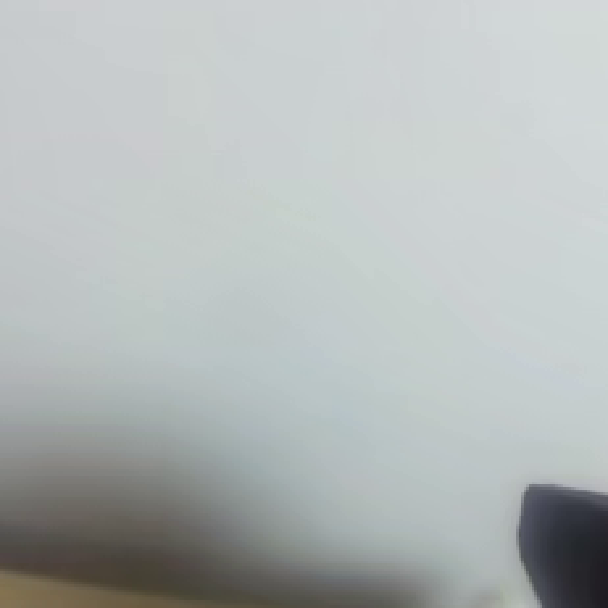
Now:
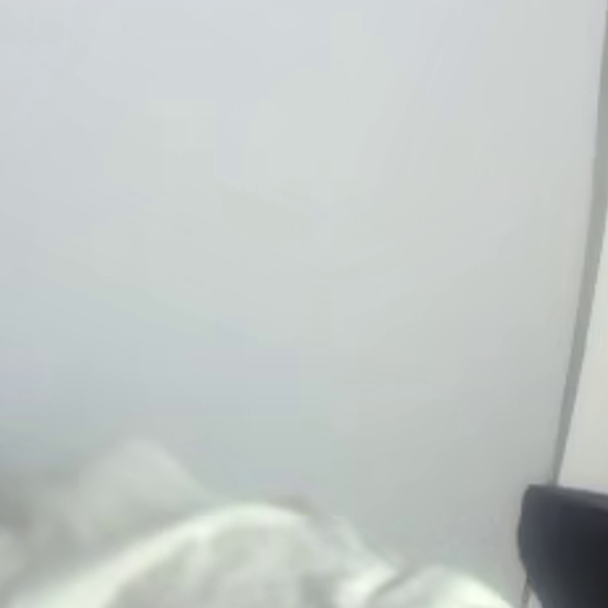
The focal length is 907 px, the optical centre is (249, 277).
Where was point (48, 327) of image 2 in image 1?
[408, 413]
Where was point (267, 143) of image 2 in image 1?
out of view
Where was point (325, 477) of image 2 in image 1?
hidden
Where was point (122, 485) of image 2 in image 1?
out of view
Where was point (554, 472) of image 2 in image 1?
out of view
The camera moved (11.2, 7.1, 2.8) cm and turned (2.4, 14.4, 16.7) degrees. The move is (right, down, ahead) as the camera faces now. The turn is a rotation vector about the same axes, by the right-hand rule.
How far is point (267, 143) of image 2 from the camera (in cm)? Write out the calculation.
Match in image 1: out of view, so can't triangulate
Estimated depth ≈ 58.2 cm
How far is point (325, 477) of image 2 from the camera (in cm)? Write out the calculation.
Match in image 1: hidden, so can't triangulate
Estimated depth ≈ 69.9 cm
